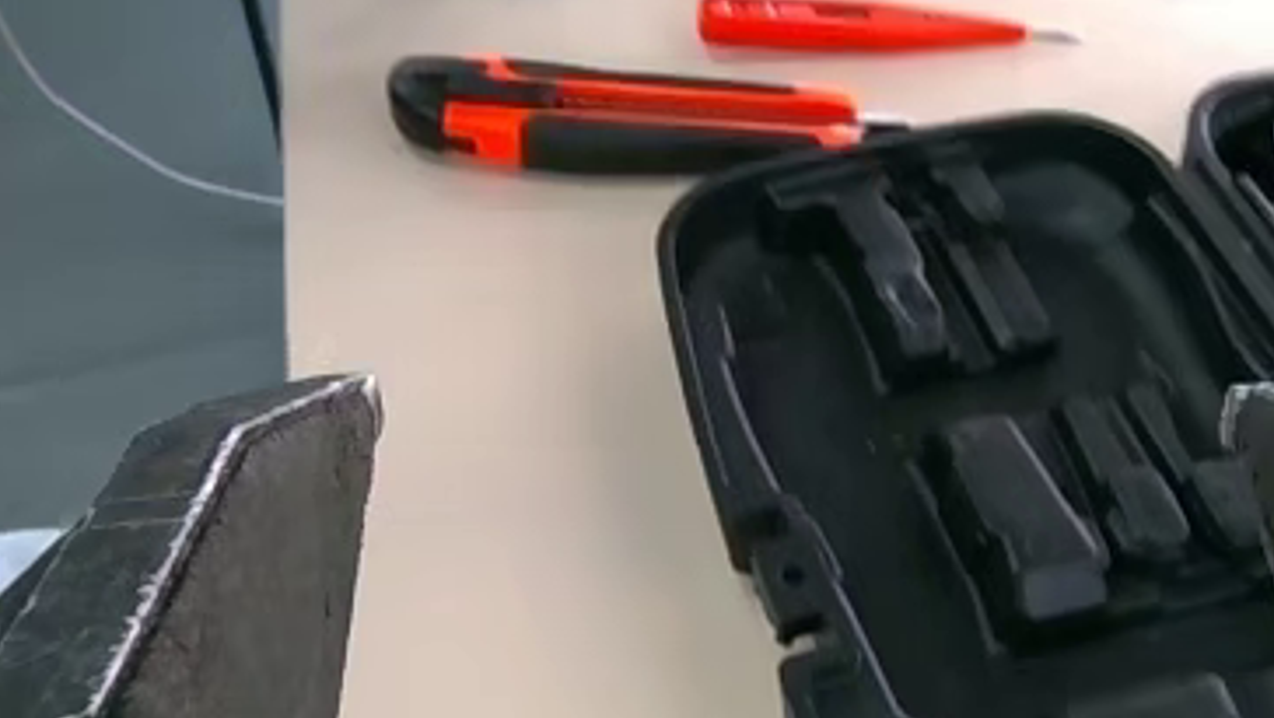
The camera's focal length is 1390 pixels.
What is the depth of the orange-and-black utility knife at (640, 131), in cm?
43.0
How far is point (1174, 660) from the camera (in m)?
0.286
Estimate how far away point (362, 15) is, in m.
0.462
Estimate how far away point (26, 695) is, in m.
0.061
